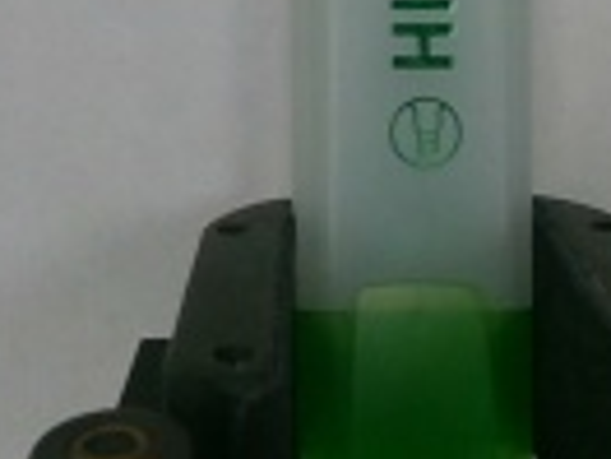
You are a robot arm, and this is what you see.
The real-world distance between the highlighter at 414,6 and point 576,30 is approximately 0.036 m.
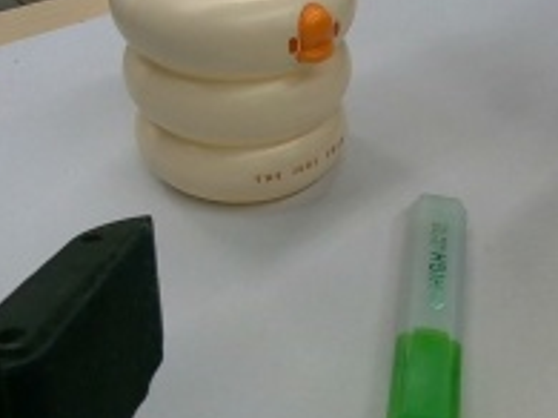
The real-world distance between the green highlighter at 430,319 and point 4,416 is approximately 0.183 m.
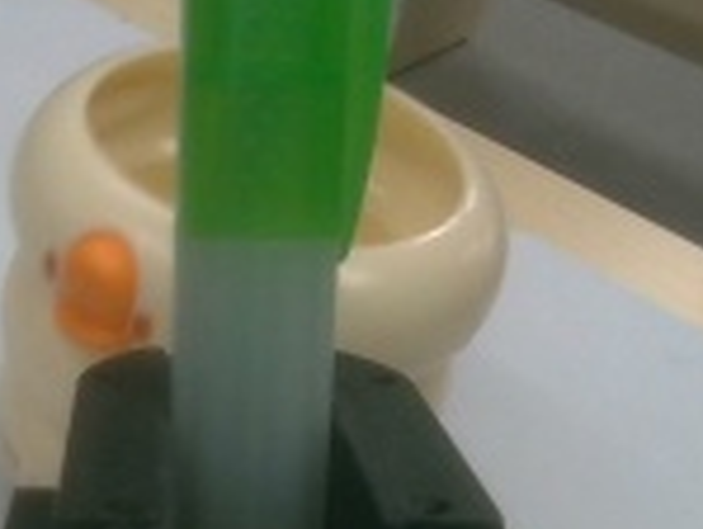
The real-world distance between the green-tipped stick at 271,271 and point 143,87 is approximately 0.159 m.
